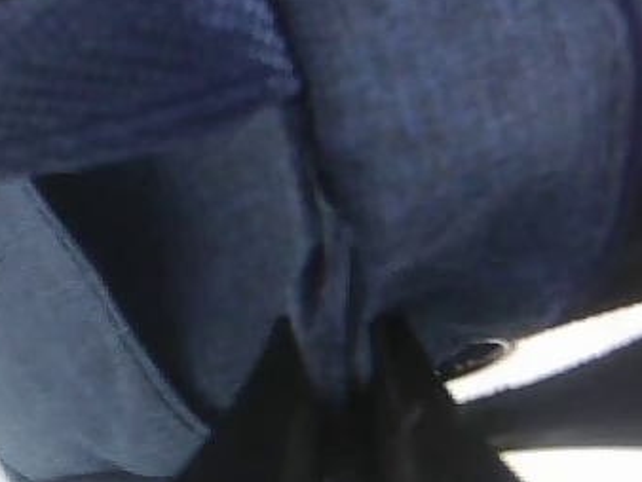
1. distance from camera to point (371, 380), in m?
0.103
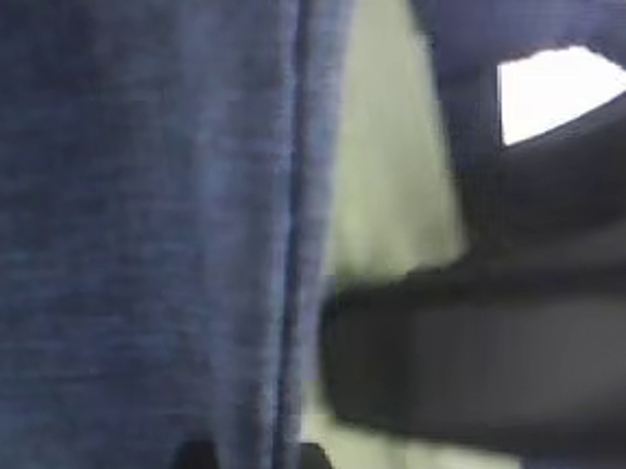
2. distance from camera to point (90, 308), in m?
0.108
